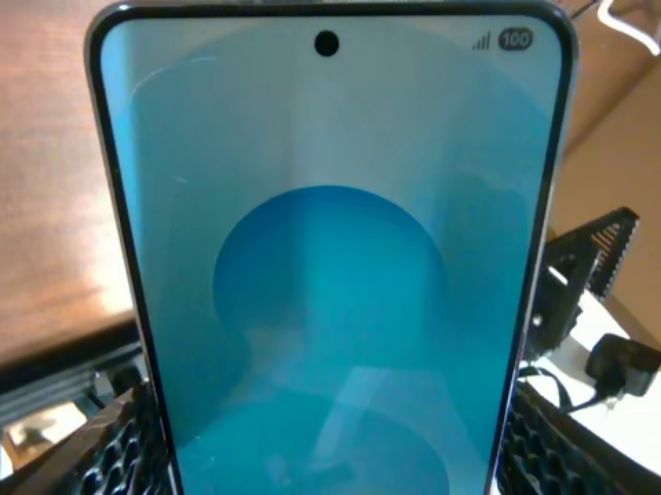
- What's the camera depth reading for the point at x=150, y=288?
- 81 mm
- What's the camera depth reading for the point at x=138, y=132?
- 72 mm
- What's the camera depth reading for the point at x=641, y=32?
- 483 mm
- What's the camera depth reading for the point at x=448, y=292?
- 80 mm
